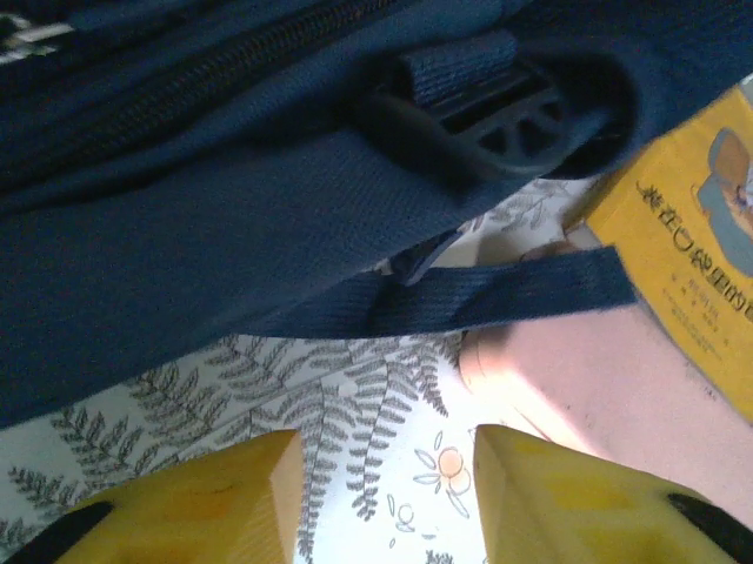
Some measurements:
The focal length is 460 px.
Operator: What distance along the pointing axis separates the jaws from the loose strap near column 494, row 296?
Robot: 0.071 m
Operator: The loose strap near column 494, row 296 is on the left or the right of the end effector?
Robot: Right
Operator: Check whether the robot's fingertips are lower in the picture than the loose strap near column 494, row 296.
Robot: Yes
